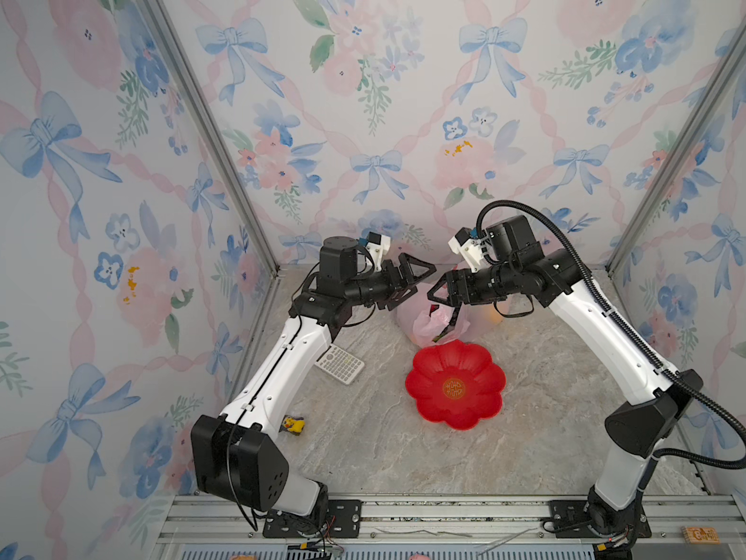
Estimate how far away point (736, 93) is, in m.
0.80
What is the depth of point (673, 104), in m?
0.88
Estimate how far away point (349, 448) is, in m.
0.85
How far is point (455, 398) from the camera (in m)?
0.94
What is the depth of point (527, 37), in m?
0.78
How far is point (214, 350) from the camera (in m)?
0.93
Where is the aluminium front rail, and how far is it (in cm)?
(697, 531), 73.4 cm
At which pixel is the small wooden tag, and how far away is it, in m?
(696, 535), 0.732 m
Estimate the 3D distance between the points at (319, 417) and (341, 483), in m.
0.17
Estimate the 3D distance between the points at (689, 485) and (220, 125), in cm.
142.3
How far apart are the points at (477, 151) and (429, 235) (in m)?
0.32
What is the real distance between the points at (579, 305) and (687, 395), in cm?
16.6
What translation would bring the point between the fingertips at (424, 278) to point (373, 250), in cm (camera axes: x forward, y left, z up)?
-2.8, 10.2, 5.2
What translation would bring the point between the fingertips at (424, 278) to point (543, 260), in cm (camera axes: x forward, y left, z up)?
-20.5, -17.8, 1.2
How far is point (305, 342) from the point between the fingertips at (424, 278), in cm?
30.6
